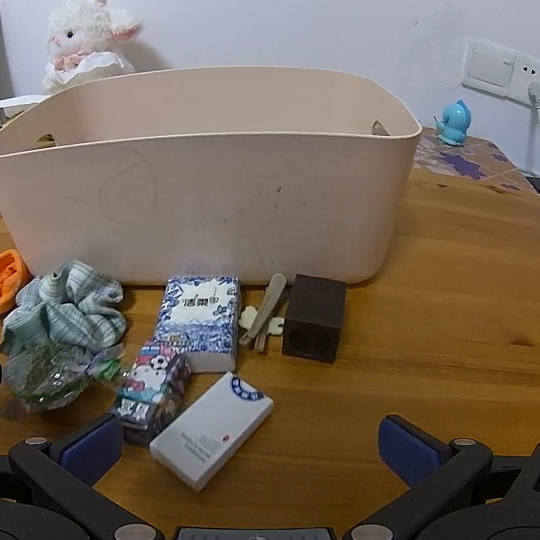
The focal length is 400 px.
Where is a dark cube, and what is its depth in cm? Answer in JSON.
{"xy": [316, 300], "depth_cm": 22.9}
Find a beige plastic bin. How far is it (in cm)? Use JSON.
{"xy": [251, 175], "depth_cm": 20.3}
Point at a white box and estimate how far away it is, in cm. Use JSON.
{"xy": [197, 444], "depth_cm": 18.5}
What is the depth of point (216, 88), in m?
0.340
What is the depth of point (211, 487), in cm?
18.5
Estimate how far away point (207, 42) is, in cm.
51.1
